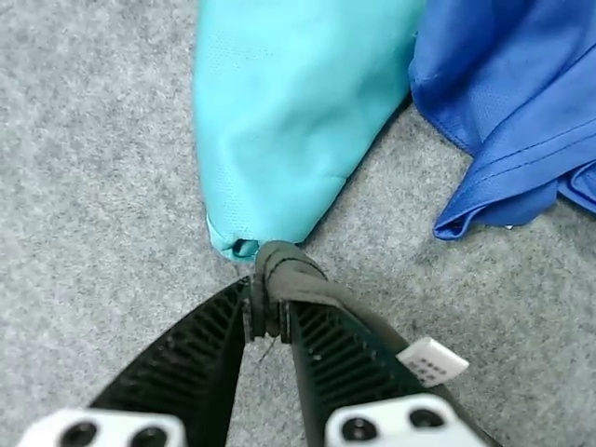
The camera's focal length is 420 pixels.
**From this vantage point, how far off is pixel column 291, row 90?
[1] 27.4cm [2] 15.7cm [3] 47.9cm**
2

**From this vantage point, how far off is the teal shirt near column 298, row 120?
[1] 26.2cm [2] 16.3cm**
2

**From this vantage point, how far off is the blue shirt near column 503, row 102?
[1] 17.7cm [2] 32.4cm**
1

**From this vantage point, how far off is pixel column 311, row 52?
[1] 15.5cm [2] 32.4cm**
1

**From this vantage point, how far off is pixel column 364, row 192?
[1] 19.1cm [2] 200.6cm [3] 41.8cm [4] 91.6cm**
1

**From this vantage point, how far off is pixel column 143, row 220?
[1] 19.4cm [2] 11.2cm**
1

